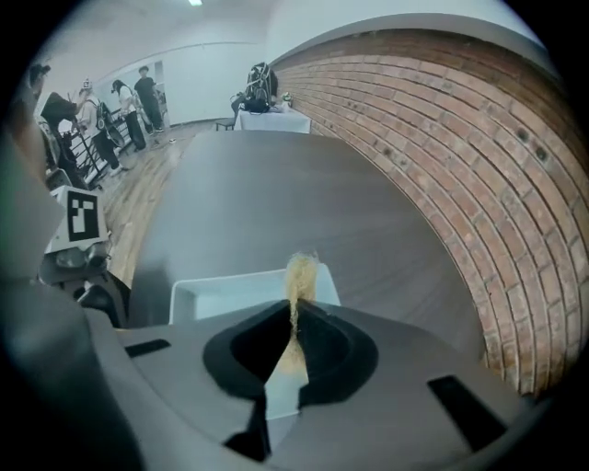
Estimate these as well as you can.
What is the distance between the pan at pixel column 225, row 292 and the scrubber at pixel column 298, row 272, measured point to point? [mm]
roughly 120 mm
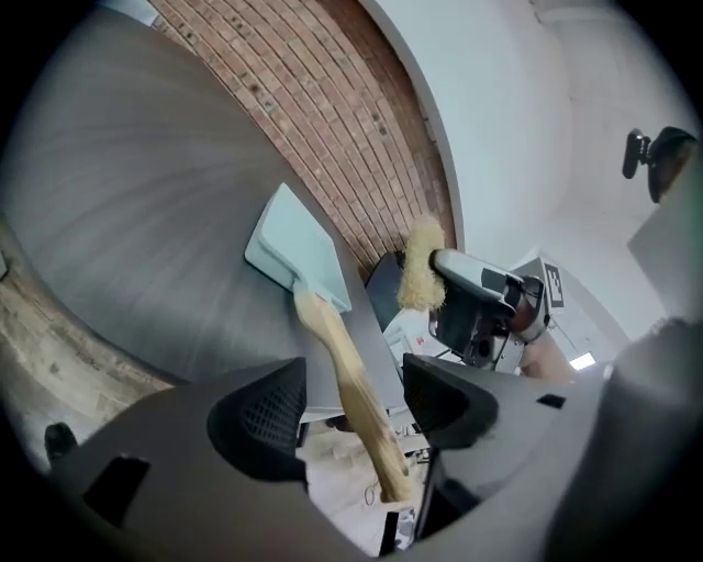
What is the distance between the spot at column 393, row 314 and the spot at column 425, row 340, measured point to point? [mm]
roughly 597 mm
